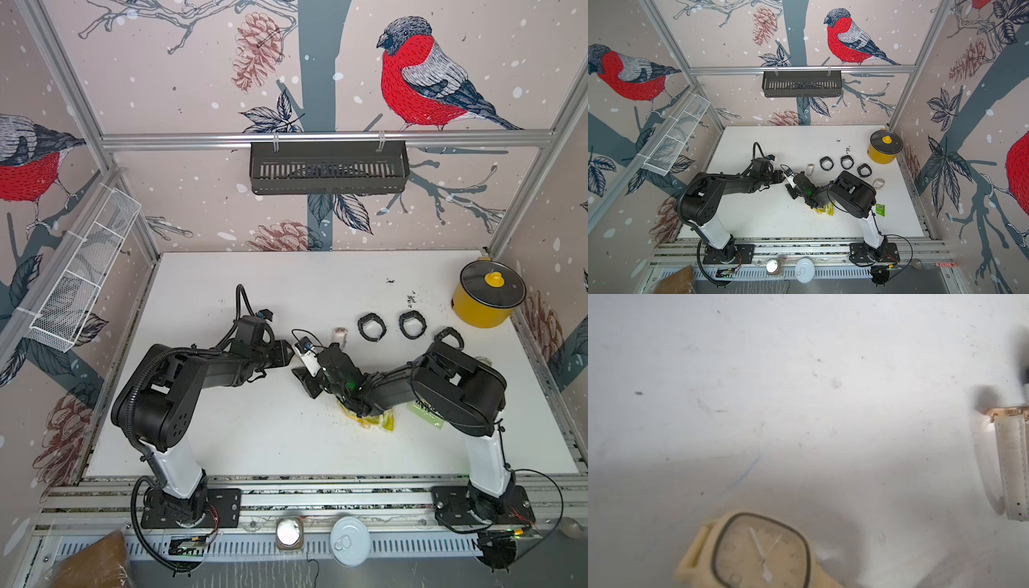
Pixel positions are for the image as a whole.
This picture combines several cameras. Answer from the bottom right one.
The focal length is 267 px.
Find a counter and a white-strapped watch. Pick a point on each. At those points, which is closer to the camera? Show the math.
Counter: pixel (715, 346), depth ≈ 9.3 cm
White-strapped watch: pixel (1014, 465), depth ≈ 15.5 cm
Comparison: 9.3 < 15.5
Answer: counter
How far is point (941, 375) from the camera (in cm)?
15.9
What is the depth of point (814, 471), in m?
0.11
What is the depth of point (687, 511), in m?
0.08
